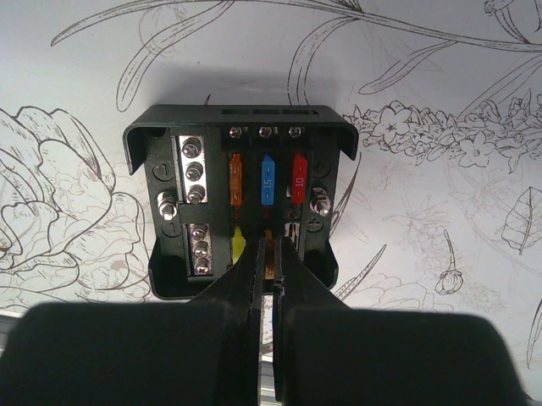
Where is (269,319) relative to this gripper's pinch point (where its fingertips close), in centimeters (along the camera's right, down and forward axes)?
(0.4, 2.0, -3.8)

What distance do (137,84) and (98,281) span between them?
0.375 feet

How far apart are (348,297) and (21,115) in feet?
0.66

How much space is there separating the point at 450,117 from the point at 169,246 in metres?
0.15

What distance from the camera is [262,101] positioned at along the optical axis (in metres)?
0.15

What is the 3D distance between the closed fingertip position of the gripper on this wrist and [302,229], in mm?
21

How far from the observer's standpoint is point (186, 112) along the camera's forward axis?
0.14m

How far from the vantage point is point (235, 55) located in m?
0.14

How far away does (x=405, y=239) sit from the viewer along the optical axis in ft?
0.65

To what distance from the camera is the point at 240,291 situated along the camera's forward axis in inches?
3.34

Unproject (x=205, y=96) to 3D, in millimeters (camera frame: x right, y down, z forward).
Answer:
(-30, -48, 147)

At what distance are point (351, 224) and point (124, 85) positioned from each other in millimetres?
133

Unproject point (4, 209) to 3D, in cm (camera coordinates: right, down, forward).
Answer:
(-13.3, 0.2, 16.2)

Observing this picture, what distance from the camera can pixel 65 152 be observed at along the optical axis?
5.99 inches

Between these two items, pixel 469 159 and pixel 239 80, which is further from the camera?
pixel 469 159

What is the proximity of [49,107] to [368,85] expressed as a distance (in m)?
0.14

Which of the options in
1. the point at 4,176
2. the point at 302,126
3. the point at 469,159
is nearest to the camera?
the point at 302,126

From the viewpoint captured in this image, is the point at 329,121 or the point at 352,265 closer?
the point at 329,121

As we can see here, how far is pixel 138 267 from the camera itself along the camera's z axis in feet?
0.61

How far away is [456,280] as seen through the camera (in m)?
0.22

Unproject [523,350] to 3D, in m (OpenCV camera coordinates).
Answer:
(0.202, 0.118, 0.265)

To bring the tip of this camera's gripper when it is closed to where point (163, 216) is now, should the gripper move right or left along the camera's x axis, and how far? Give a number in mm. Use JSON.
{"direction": "left", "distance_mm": 41}

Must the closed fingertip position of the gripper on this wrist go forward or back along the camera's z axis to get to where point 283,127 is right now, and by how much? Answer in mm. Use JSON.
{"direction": "back", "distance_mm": 19}

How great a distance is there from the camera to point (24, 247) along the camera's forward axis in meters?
0.17

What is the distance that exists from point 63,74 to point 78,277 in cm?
11.0

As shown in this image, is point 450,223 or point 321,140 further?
point 450,223

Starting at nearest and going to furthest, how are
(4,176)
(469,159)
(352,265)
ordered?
(4,176) < (469,159) < (352,265)
